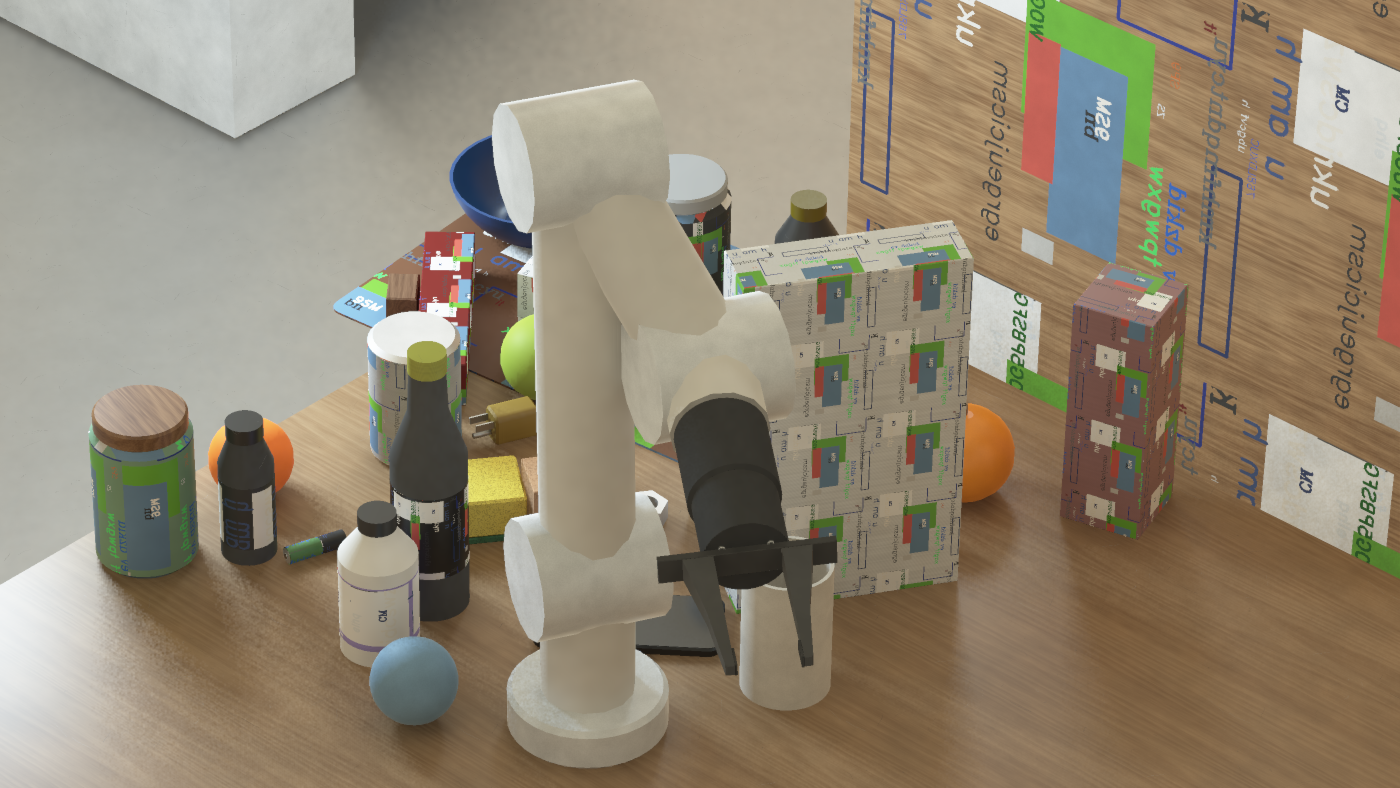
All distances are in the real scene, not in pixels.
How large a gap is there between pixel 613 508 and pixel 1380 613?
2.151ft

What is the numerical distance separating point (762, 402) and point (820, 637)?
323mm

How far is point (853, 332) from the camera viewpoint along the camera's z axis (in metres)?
4.052

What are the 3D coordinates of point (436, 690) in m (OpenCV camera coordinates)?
(-0.196, 0.221, 4.017)

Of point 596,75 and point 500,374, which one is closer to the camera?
point 500,374

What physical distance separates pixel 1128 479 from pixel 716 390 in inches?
22.64

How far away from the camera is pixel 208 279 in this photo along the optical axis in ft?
18.799

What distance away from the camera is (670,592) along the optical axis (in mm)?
3960

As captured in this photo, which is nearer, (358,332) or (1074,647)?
(1074,647)

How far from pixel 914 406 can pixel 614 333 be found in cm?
35.1

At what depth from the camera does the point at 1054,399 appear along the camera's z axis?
15.848 feet

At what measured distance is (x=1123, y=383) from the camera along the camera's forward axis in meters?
4.189

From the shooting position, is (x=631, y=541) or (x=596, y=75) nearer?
(x=631, y=541)

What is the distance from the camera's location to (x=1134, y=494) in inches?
166.92

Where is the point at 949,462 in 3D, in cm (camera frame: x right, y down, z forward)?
(19.2, 5.3, 414.6)

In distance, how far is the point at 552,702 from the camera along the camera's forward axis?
13.192ft

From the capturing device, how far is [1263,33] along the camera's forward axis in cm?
446.6
